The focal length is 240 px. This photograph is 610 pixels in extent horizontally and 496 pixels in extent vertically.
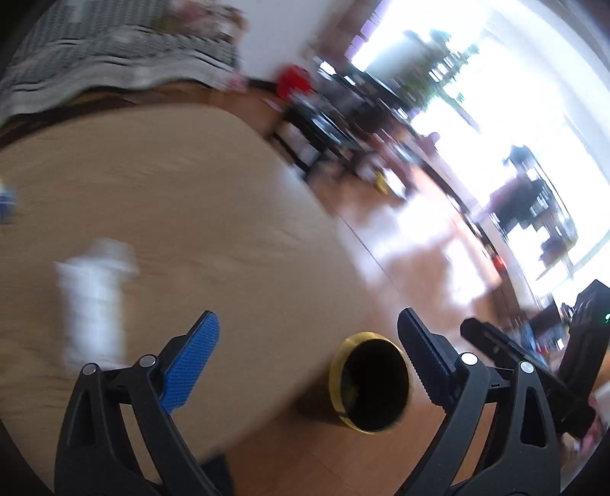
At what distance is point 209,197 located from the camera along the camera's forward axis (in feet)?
0.910

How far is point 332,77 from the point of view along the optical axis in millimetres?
2035

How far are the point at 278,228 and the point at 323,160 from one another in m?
0.874

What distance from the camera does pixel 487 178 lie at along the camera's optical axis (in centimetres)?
223.8

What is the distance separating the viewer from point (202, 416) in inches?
5.65

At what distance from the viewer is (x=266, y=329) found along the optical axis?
0.220 metres

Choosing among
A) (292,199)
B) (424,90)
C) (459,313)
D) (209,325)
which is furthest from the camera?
(424,90)

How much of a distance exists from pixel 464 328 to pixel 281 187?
1.009ft

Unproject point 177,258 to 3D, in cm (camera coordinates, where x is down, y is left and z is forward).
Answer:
(1.1, 13.1, 21.4)

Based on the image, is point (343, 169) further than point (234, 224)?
Yes

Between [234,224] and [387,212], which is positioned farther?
[387,212]

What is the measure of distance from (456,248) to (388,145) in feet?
3.909

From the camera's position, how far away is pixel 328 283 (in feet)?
0.954

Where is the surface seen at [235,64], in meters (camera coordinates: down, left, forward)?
(-0.898, 0.344, 0.850)

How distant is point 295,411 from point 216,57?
1.367 m

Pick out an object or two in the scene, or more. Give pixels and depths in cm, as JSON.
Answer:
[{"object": "bin", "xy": [368, 385], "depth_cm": 58.7}, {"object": "round tan tabletop", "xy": [190, 191], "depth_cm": 26.9}]

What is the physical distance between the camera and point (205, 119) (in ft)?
1.221

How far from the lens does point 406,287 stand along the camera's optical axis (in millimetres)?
1116
